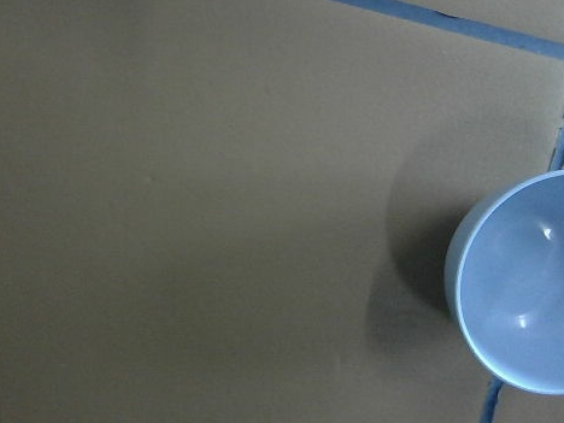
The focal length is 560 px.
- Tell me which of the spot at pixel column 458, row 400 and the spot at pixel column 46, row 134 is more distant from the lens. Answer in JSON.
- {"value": "spot at pixel column 458, row 400"}
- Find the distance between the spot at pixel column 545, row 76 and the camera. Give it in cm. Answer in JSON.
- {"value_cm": 37}
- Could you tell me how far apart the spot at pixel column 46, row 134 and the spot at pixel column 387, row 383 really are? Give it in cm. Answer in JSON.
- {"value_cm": 28}
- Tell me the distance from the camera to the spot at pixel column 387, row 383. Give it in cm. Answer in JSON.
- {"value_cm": 39}
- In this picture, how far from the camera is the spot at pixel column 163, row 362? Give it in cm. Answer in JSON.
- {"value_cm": 36}
